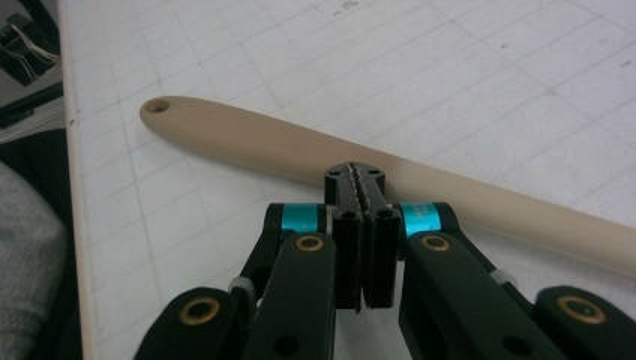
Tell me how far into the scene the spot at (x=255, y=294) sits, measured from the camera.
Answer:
~6.7 cm.
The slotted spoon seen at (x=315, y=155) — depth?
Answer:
~10.7 cm.
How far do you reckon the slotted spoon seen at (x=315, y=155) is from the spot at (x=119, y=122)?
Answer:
~11.7 cm.
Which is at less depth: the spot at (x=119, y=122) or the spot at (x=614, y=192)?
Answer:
The spot at (x=614, y=192).
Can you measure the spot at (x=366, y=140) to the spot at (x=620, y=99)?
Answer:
~9.4 cm.
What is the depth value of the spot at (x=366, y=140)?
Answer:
~13.1 cm.
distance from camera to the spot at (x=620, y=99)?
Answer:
~12.0 cm.
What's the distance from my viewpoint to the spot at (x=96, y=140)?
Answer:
~16.0 cm.
